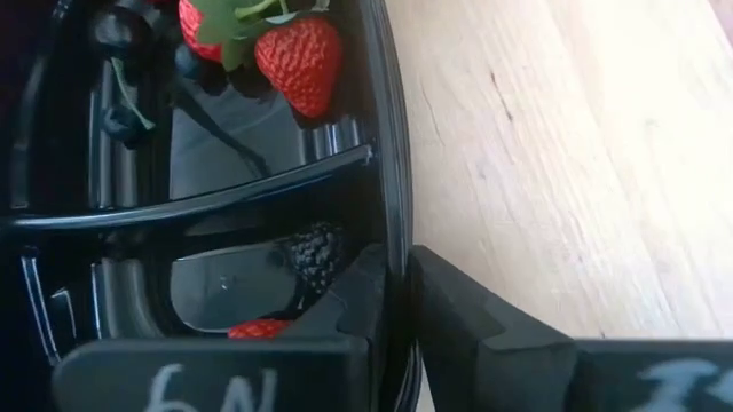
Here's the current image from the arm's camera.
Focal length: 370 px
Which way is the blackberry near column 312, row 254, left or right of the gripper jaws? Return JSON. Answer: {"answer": "left"}
